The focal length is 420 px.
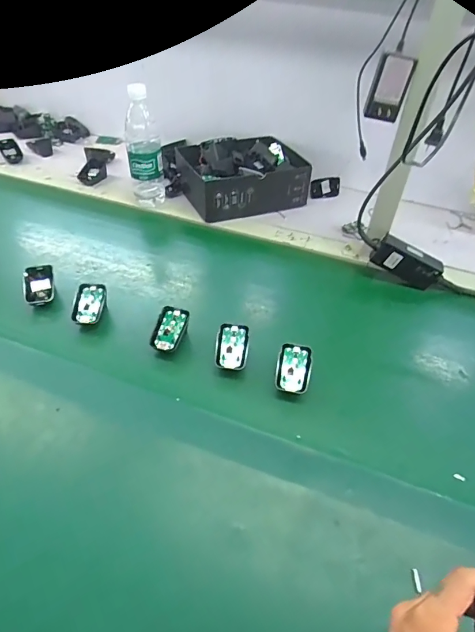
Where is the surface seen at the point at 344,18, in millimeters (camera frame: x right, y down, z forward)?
(198, -552, 774)

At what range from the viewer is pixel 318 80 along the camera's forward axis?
2.872 ft

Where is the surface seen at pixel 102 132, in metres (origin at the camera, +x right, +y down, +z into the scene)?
(-0.377, -0.514, 1.164)

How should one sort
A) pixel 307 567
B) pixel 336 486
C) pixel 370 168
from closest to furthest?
pixel 307 567
pixel 336 486
pixel 370 168

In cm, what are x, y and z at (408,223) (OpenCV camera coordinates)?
(43.5, -23.7, 106.4)

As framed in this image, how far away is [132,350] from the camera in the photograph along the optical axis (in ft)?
2.020

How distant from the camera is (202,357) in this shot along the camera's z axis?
0.615 m

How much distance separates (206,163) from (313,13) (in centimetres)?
35.3

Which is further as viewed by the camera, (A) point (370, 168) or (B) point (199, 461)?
(A) point (370, 168)

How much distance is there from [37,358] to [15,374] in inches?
1.43

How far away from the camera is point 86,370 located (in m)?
0.591

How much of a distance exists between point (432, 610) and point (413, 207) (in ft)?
3.106

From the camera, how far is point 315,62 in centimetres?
86.1

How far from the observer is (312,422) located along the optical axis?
54.9 cm

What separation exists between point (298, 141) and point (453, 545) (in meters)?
0.874

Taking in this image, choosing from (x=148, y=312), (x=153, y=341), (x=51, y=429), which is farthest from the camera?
(x=148, y=312)

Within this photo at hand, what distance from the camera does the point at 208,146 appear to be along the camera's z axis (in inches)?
34.54

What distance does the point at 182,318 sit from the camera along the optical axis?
24.49 inches

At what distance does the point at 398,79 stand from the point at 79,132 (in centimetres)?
87.1

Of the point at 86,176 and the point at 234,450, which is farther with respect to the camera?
the point at 86,176

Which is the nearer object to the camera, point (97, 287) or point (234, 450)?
point (234, 450)

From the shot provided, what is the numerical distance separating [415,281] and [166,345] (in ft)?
1.478

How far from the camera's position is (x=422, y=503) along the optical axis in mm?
468
